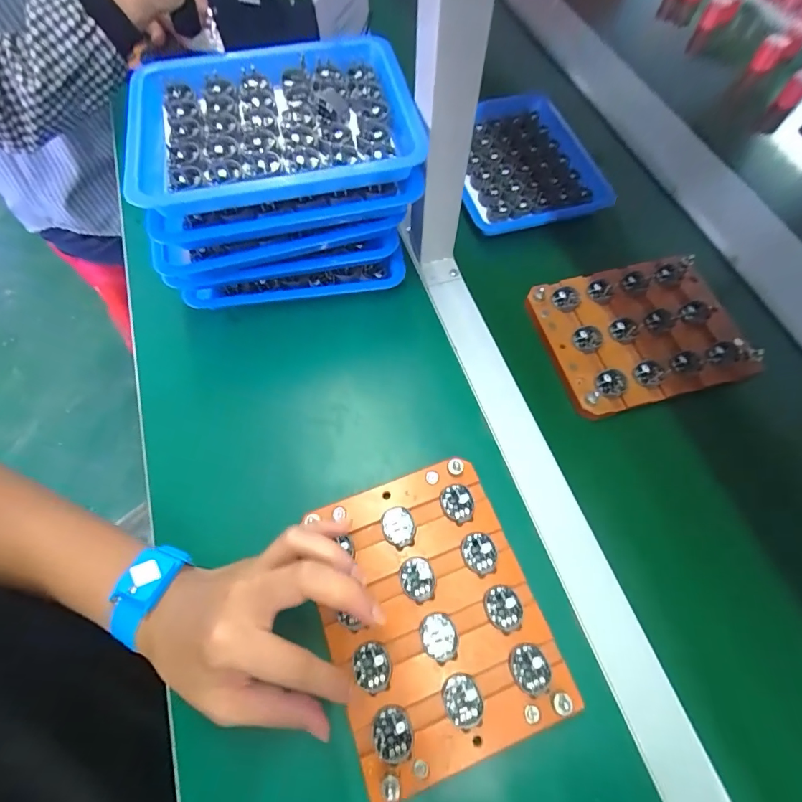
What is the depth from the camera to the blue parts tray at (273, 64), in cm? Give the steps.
Edge pixels: (125, 150), (418, 112)
True size across the view ≈ 23.8 cm
Size in pixels = √((418 - 125)² + (150 - 112)²) = 295 px
Focal length ≈ 420 px
Depth = focal length · true size / size in pixels = 420 · 23.8 / 295 = 33.9 cm
